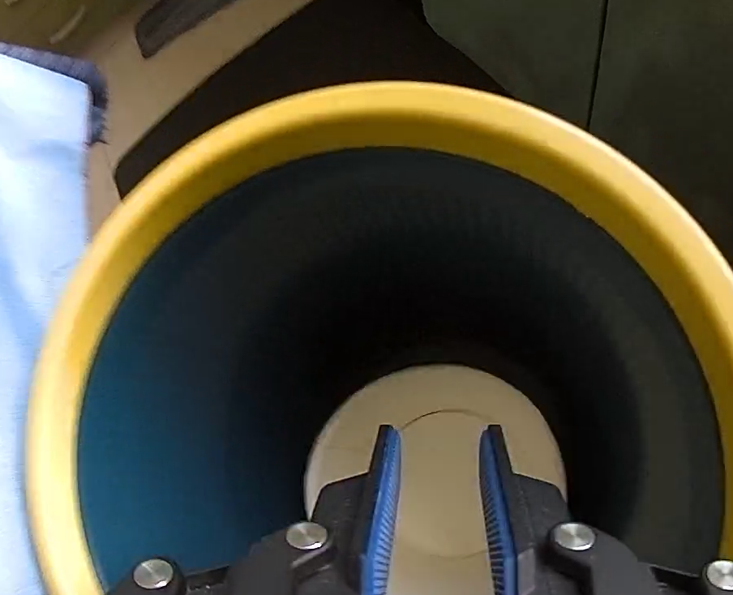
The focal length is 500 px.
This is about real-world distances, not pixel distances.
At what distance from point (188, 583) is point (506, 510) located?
0.190 feet

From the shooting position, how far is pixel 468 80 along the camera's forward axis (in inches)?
32.43

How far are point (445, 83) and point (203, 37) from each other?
2.340ft

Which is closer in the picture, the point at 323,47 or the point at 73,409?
the point at 73,409

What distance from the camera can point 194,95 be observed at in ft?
3.519

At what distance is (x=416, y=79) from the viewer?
2.839 ft

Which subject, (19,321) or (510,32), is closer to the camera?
(19,321)

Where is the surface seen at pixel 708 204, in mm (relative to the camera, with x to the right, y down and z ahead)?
(388, -114, 471)

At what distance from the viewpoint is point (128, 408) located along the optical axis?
0.165 metres

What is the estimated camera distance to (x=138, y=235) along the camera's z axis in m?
0.155

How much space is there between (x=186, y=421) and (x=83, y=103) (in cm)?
20.6

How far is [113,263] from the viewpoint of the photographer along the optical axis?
15.4 cm

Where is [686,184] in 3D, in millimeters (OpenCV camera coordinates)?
(370, -139, 489)

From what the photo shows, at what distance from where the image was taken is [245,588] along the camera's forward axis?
61 millimetres

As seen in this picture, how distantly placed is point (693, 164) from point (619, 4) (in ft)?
0.646

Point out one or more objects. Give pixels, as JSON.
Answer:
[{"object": "white paper cup", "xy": [438, 429]}, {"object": "yellow-rimmed bin", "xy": [183, 194]}]

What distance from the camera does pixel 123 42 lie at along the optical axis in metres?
1.246

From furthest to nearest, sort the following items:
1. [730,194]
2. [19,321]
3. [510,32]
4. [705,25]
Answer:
[510,32] > [730,194] > [705,25] > [19,321]
